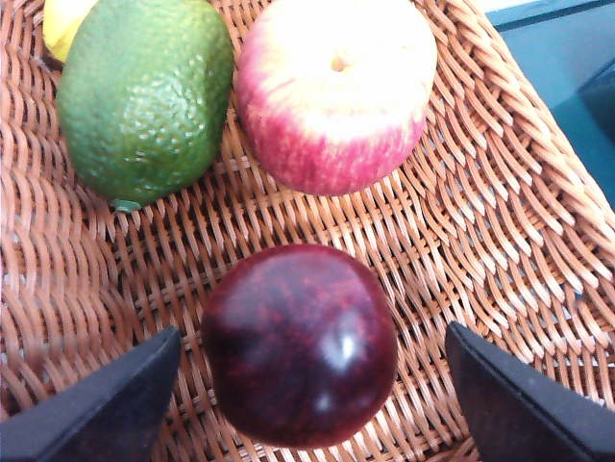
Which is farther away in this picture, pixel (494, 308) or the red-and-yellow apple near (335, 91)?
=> Pixel (494, 308).
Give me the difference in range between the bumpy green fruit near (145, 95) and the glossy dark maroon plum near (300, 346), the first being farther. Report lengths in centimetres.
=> 3.0cm.
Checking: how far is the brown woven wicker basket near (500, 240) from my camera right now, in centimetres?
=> 16.7cm.
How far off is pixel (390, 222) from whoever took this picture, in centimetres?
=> 19.2cm.
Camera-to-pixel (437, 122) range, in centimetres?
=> 18.2cm.
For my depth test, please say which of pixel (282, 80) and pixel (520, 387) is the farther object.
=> Pixel (282, 80).
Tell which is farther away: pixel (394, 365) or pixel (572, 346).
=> Pixel (572, 346).
